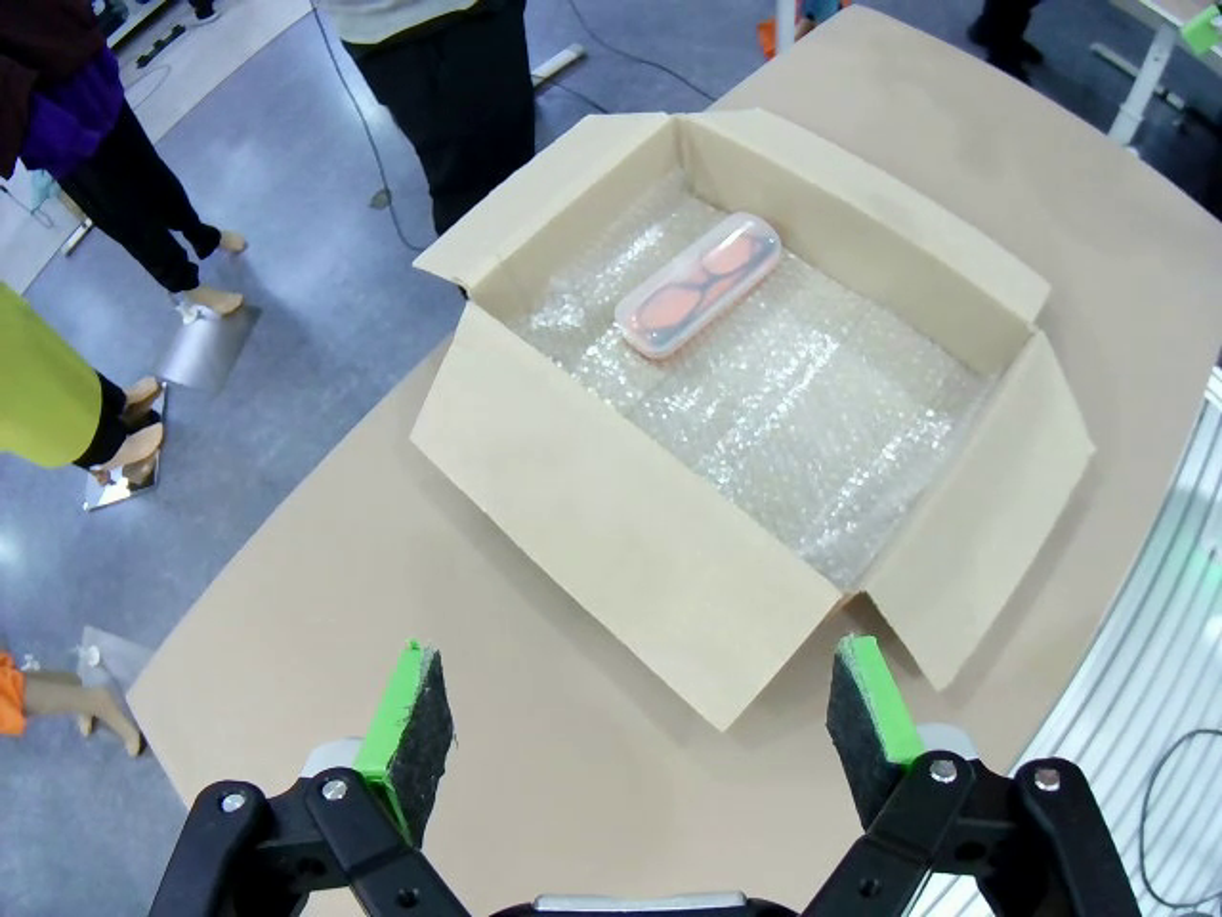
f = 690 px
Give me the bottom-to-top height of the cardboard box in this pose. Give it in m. 0.105 meters.
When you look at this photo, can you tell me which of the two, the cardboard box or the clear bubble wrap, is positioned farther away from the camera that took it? The clear bubble wrap.
